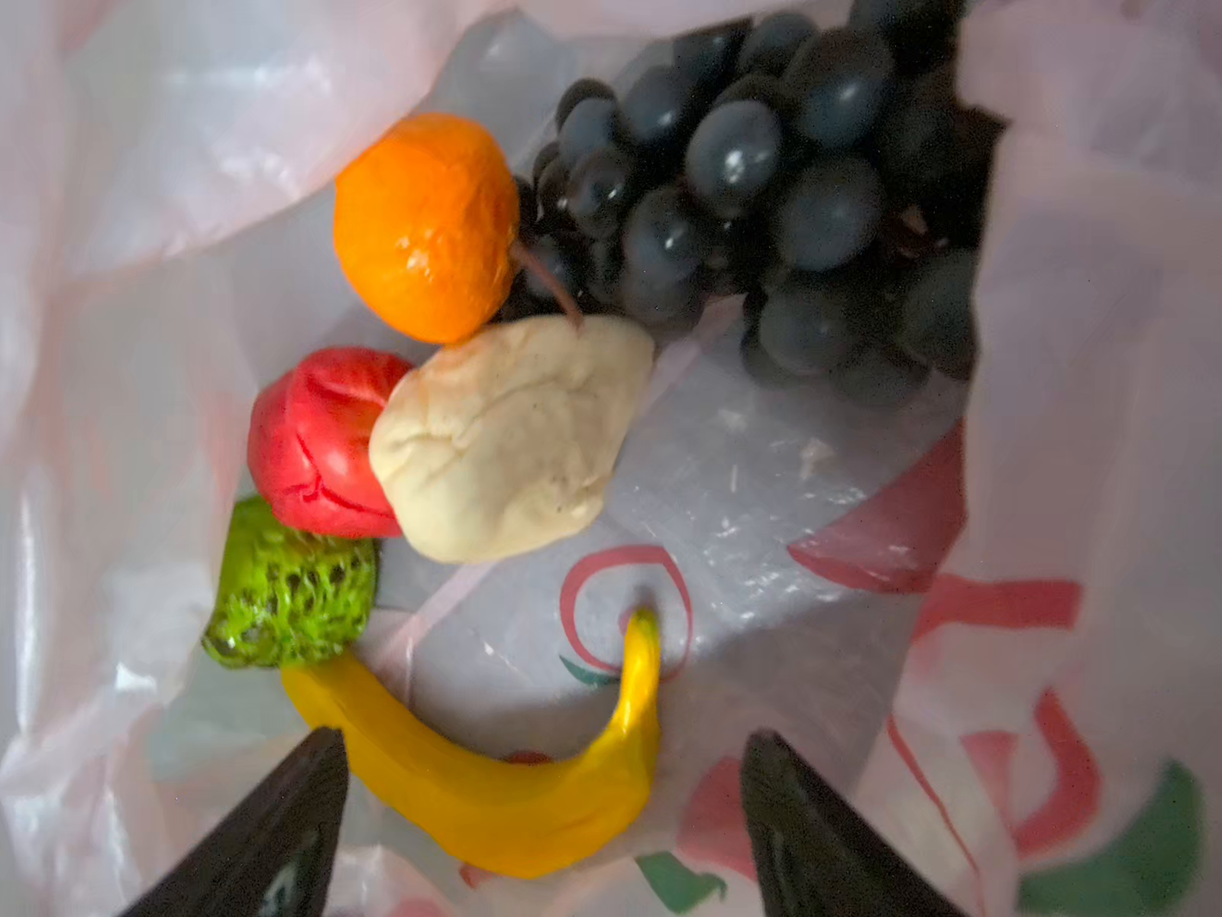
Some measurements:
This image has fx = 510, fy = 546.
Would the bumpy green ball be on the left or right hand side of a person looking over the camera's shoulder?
Left
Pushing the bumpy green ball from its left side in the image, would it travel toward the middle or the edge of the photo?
The middle
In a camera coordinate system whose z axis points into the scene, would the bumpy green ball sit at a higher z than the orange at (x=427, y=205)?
Yes
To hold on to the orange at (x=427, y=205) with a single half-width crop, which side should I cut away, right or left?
Right
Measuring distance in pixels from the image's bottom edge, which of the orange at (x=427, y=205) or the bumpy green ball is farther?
The orange
